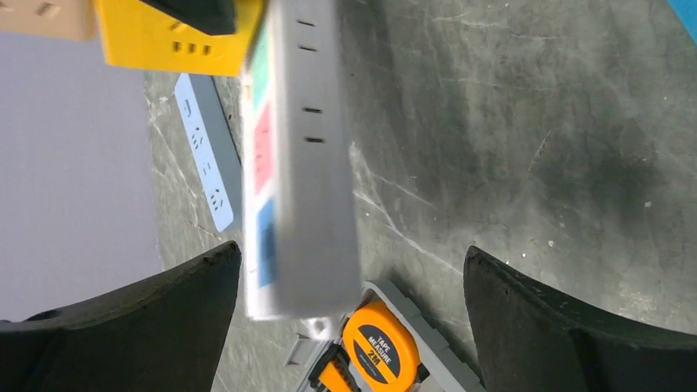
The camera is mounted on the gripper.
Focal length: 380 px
Operator: Suppose wrapping paper unrolled sideways across the frame reached the socket @ (195, 93) first and the tape measure @ (380, 344) second. Which edge, right or left, did it start at?
Robot: left
Operator: If the photo is revealed on screen with a downward wipe, which of the tape measure @ (380, 344) or the socket @ (195, 93) shows up first?
Robot: the socket
Operator: If the robot grabbed the socket @ (195, 93) when it meant to grab the tape measure @ (380, 344), did it err to the right or left?
Robot: left
Operator: If something moved straight from the lens to each object at the same pace, which trip, to the tape measure @ (380, 344) or the socket @ (195, 93), would be slower?
Robot: the socket
